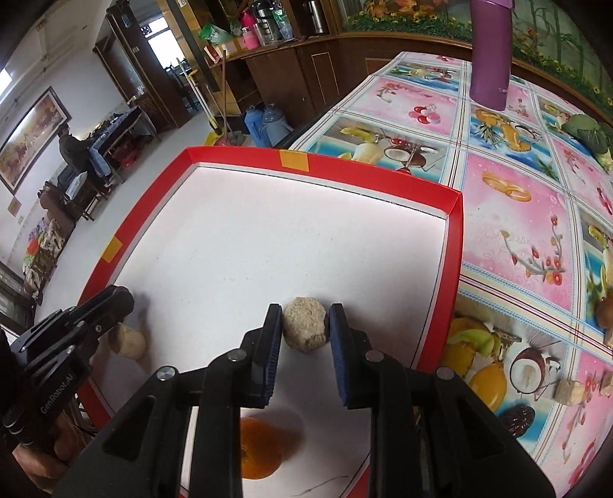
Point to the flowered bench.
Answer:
[517, 215]

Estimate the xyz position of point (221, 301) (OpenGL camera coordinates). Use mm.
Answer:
(-54, -32, -146)

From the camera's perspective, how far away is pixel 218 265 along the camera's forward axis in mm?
161

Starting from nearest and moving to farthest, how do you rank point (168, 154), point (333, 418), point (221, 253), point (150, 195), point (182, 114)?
point (333, 418)
point (221, 253)
point (150, 195)
point (168, 154)
point (182, 114)

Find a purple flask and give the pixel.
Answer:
(490, 54)

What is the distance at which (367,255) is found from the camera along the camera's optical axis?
0.143m

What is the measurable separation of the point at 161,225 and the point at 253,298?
0.439 feet

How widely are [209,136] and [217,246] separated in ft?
7.575

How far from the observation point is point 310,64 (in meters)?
1.010

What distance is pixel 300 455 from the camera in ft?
0.300

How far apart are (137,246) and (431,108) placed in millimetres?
380

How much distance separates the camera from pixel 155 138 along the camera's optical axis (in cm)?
278.1

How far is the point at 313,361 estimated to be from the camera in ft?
0.385

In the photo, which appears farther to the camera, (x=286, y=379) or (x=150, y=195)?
(x=150, y=195)

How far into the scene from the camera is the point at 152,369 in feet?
0.423

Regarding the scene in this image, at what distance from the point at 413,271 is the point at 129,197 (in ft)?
9.502

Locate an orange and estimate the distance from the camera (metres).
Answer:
[261,448], 0.077 metres

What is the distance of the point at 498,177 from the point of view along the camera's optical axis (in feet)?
0.503

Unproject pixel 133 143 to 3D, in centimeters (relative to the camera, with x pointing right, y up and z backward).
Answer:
(-281.8, 181.6, -284.5)

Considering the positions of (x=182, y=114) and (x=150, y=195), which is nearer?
(x=150, y=195)
